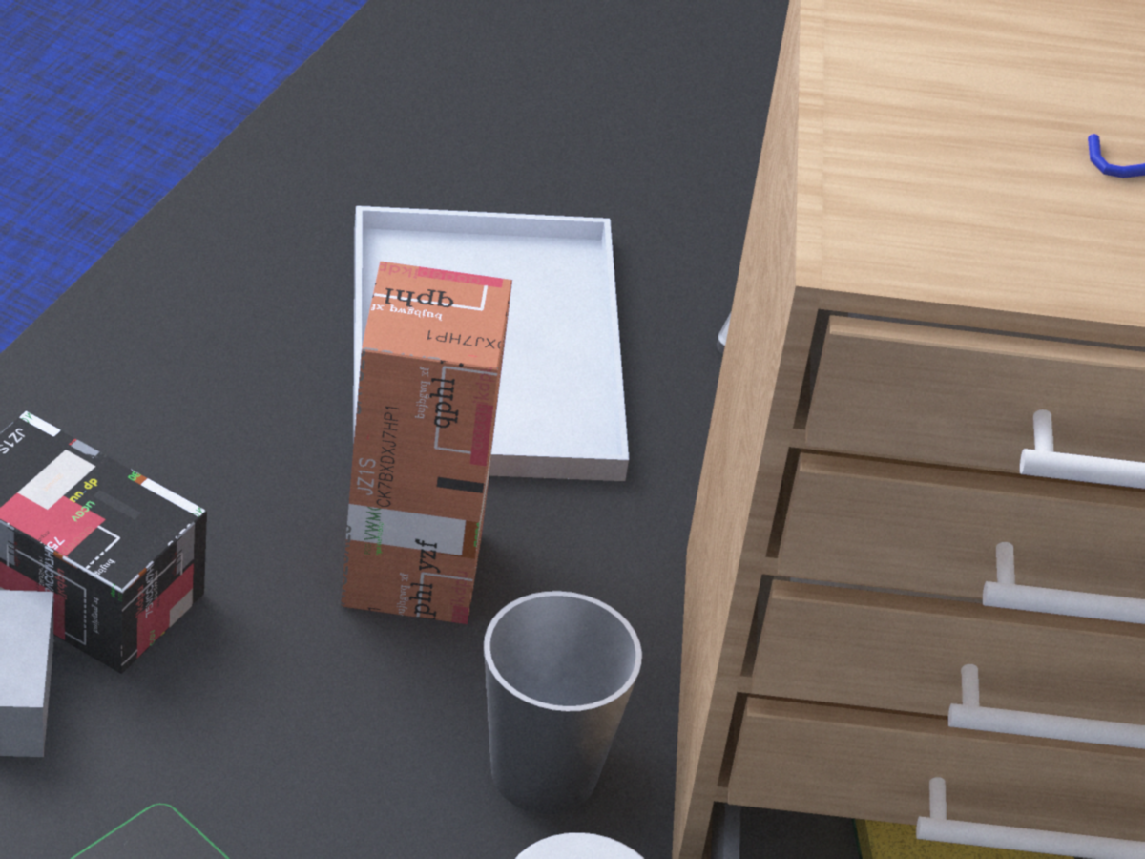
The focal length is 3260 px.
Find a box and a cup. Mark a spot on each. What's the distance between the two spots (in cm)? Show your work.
Box: pixel (95, 542), depth ≈ 176.2 cm
Cup: pixel (561, 671), depth ≈ 175.9 cm
Difference across the image ≈ 26.1 cm
Depth difference = 176.2 - 175.9 = 0.3 cm
Total distance = sqrt(difference across the image^2 + depth difference^2) = sqrt(26.1^2 + 0.3^2) = 26.1 cm
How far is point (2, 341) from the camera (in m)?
3.068
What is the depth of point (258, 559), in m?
1.859
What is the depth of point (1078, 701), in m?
1.570
